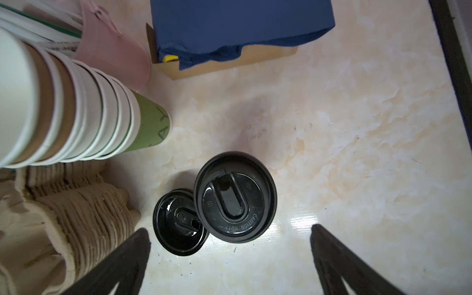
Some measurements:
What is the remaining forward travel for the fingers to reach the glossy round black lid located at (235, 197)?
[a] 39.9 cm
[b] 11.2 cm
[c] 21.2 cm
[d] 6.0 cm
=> d
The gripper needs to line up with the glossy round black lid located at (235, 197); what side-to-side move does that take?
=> right by 0.4 cm
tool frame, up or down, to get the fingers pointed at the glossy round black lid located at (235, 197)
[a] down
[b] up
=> a
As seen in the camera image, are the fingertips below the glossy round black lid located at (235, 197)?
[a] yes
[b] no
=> a
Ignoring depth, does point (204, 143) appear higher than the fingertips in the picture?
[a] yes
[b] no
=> a
